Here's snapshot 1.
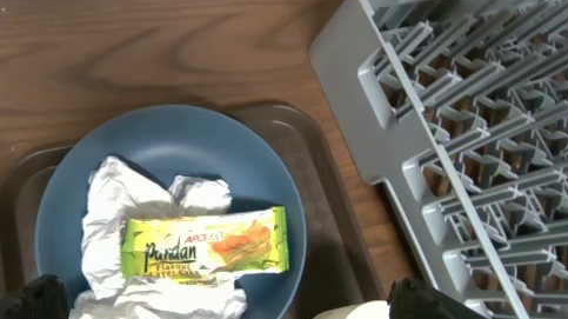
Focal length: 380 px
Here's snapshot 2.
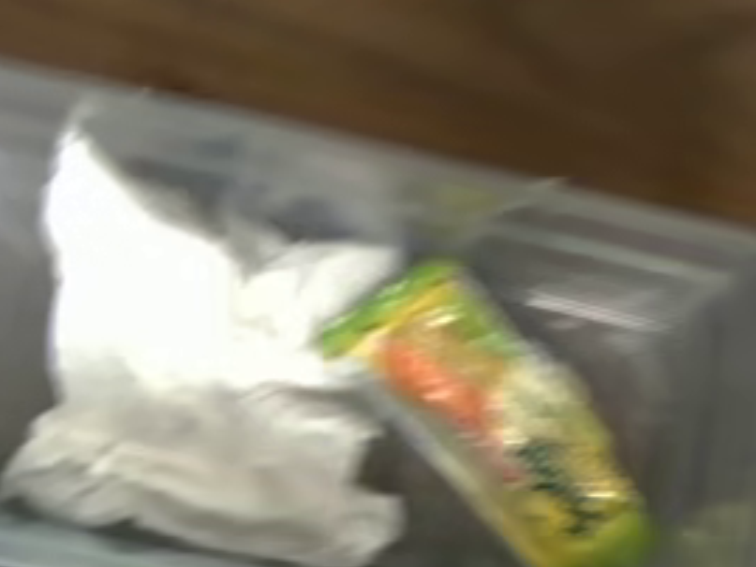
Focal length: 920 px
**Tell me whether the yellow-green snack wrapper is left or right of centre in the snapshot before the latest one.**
left

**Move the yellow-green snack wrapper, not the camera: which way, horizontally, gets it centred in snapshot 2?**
left

